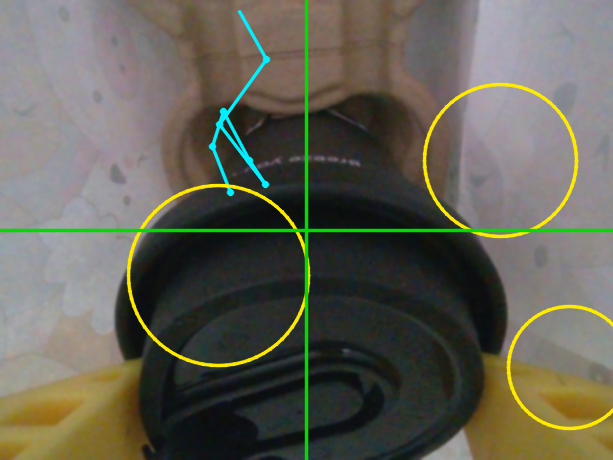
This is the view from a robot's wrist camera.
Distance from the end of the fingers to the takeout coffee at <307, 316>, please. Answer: 3.5 centimeters.
